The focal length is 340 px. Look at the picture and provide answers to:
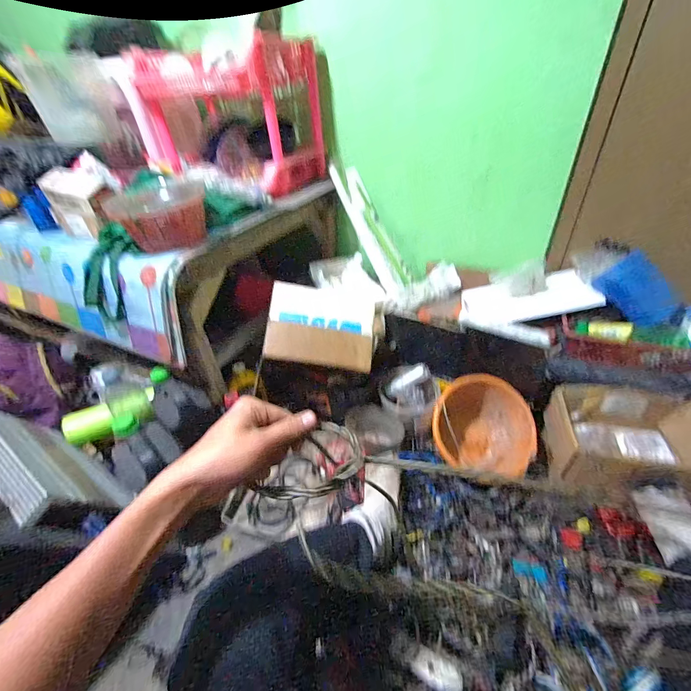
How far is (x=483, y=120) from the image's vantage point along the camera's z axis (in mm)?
870

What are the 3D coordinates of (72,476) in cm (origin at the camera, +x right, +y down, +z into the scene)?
(-53.8, 25.8, 66.5)

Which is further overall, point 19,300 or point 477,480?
point 19,300

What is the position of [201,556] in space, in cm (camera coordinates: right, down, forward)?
(-33.8, 49.5, 79.4)

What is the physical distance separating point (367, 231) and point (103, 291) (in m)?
0.74

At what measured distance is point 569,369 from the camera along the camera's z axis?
2.920 ft

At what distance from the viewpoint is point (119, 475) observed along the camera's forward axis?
0.74 meters

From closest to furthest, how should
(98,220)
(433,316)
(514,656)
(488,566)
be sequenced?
(514,656) → (488,566) → (98,220) → (433,316)

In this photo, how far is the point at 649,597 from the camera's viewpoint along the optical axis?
645 mm

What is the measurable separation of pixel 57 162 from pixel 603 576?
158.5 cm

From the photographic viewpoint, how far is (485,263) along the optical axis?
106.4 centimetres

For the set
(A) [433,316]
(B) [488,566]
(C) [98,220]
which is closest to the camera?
(B) [488,566]

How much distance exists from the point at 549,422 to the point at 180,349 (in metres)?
0.92

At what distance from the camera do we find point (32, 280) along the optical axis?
0.92m

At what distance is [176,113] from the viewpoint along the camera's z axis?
1.14 metres

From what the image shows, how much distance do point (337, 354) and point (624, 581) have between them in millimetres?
747

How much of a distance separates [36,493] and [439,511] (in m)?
0.78

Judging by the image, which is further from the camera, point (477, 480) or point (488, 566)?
point (477, 480)

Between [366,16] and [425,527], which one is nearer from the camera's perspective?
[425,527]

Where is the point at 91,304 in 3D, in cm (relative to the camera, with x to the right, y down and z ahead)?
(-58.5, -9.4, 77.8)

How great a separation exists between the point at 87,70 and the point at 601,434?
1.66 m

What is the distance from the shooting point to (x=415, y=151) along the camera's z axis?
101.9 cm

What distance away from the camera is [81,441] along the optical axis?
897mm
